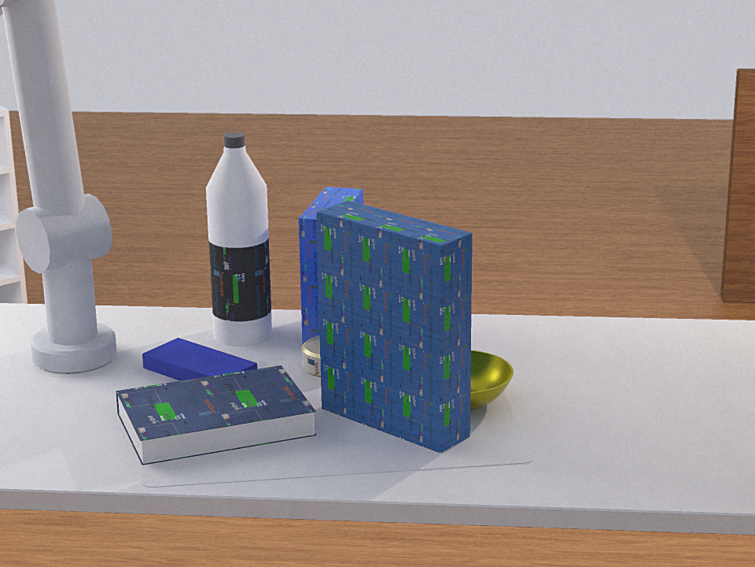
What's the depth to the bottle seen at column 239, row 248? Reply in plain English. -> The camera is 7.4 feet from the bottle seen at column 239, row 248.
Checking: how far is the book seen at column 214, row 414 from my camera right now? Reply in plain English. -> 6.6 feet from the camera.
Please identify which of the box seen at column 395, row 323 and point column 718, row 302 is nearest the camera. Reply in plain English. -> The box seen at column 395, row 323, by the look of it.
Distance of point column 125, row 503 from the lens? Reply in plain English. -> Around 6.2 feet.
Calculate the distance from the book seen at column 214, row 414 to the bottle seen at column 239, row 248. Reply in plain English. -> 1.1 feet or so.
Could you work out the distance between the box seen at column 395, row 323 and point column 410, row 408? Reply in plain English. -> Roughly 0.4 feet in a straight line.
